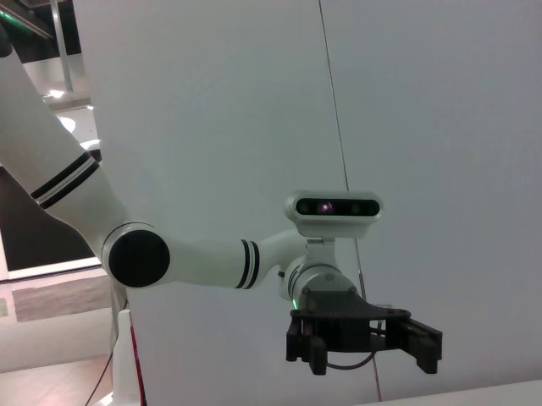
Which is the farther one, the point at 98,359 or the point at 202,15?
the point at 98,359

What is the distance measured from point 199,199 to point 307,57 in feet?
0.903

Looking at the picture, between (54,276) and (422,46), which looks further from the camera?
(54,276)

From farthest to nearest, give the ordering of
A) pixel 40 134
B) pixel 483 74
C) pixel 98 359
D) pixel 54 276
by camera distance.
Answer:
pixel 54 276
pixel 98 359
pixel 483 74
pixel 40 134

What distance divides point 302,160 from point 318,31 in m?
0.196

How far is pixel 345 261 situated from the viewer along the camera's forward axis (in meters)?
0.795

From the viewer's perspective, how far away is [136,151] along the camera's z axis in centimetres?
80.0

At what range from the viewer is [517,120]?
779 mm

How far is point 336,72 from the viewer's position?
78.5 cm

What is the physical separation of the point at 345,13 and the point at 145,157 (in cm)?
37.6

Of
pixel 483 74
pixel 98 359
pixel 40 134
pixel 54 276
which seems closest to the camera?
pixel 40 134

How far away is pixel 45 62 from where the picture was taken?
11.344 ft

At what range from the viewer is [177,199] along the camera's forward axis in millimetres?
801

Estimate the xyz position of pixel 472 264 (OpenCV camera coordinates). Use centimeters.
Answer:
(29.9, 9.1, 78.7)

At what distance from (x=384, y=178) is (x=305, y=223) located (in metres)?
0.318

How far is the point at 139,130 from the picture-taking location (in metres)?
0.800

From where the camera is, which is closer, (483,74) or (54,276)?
(483,74)

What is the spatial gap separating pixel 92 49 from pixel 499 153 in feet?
2.102

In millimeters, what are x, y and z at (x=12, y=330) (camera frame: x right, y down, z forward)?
(-1522, 724, 2979)

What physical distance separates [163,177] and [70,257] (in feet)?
9.156

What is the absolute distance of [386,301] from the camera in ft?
2.609

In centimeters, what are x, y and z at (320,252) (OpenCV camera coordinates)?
(4.5, 5.0, 53.5)

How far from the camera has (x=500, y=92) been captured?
77.8 cm
